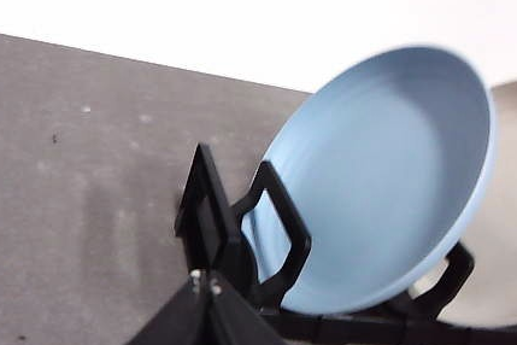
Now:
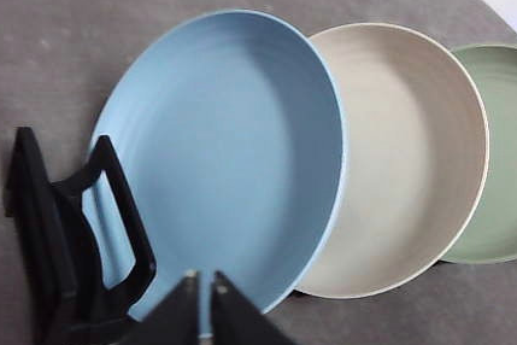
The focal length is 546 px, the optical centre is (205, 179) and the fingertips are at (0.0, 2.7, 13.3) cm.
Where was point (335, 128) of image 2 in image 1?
[482, 132]
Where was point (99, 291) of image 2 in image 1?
[254, 283]
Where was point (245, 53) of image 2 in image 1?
[402, 91]
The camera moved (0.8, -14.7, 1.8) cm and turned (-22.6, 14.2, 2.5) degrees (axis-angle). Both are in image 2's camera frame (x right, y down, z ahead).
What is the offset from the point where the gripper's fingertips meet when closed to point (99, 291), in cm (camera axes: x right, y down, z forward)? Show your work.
In image 1: (254, 283)
Lens distortion: small
Without the rotation = (254, 283) rotated by (22.6, -14.2, -2.5) degrees = (116, 64)
Shift in y = 64 − 291 = -227 px
Pixels from centre = 64 − 179 = -115 px
Depth = (focal length × move down − pixels from centre × move ahead) ÷ shift = (546 × (-14.7) − (-115) × 1.8) ÷ (-227) = (-8026.2 − (-207)) ÷ (-227) = -7819.2 ÷ (-227) = 34.4 cm
Right of the camera = (x − centre x) × depth ÷ focal length = (99 − 205) × 34.4 ÷ 546 = -6.7 cm
Down from the camera = (y − centre y) × depth ÷ focal length = (291 − 179) × 34.4 ÷ 546 = 7.1 cm
From the fingertips = (right, down, depth) − fingertips = (-6.7, 7.1, 34.4) − (0.0, 2.7, 13.3) = (-6.7, 4.4, 21.1) cm
Is that point where the fingertips would close? no
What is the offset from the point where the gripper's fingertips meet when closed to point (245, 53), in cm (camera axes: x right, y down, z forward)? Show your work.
In image 1: (402, 91)
Lens distortion: small
Without the rotation = (402, 91) rotated by (22.6, -14.2, -2.5) degrees = (267, -153)
Shift in y = -153 − 53 = -206 px
Pixels from centre = -153 − 179 = -332 px
Depth = (focal length × move down − pixels from centre × move ahead) ÷ shift = (546 × (-14.7) − (-332) × 1.8) ÷ (-206) = (-8026.2 − (-597.6)) ÷ (-206) = -7428.6 ÷ (-206) = 36.1 cm
Right of the camera = (x − centre x) × depth ÷ focal length = (245 − 205) × 36.1 ÷ 546 = 2.6 cm
Down from the camera = (y − centre y) × depth ÷ focal length = (53 − 179) × 36.1 ÷ 546 = -8.3 cm
From the fingertips = (right, down, depth) − fingertips = (2.6, -8.3, 36.1) − (0.0, 2.7, 13.3) = (2.6, -11.0, 22.8) cm
Is that point where the fingertips would close? no
